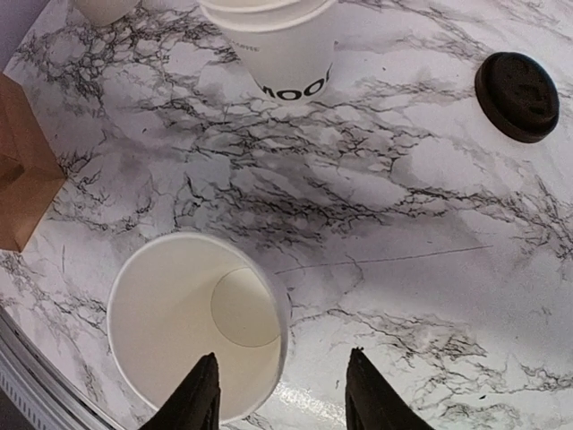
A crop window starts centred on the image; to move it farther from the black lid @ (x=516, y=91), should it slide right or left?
left
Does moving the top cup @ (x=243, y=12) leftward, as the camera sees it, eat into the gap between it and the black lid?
no
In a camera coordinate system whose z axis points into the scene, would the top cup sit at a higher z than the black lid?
no
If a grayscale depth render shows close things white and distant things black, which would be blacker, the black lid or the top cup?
the black lid
